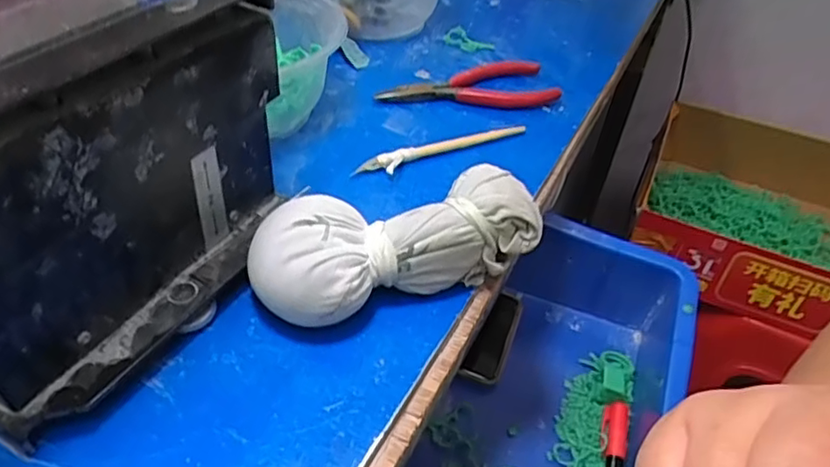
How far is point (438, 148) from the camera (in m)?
0.375
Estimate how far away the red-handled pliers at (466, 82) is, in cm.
43.5
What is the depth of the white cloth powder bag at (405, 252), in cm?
29.4
